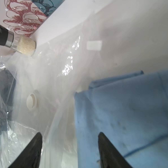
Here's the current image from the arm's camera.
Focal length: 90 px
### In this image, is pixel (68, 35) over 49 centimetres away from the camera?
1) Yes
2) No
2) No

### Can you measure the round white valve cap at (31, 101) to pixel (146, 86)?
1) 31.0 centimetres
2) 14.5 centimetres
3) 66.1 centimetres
1) 31.0 centimetres

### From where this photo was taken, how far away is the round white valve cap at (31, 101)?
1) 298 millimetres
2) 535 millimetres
1) 298 millimetres

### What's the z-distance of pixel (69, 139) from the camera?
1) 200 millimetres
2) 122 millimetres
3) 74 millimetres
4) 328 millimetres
1) 200 millimetres

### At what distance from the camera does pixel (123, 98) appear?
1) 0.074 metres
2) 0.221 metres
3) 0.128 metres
3) 0.128 metres

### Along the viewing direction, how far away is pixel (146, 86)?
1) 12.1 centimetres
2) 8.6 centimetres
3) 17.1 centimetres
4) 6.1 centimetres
1) 12.1 centimetres

